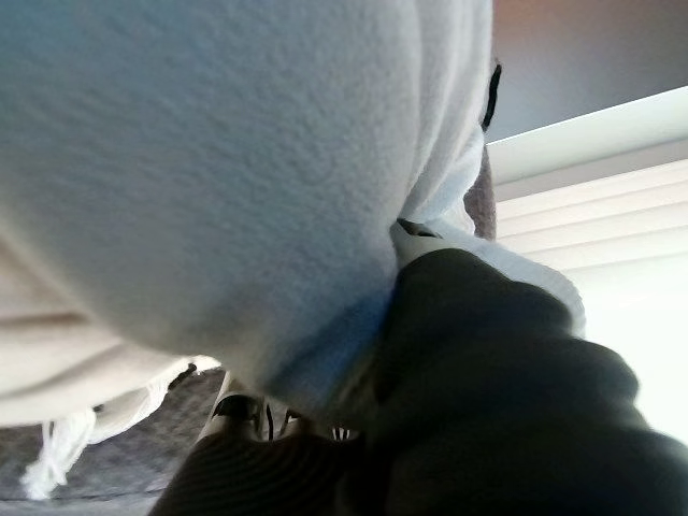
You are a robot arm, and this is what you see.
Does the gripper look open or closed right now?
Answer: Mostly closed, on some fabric
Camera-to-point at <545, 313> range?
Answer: 5.2 centimeters from the camera.
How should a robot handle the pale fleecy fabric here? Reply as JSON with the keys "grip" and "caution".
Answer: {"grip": "pinch a fold of the fabric gently but firmly", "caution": "move slowly so it doesn't snag or drag other things along"}
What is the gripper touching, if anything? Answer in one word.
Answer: Fabric
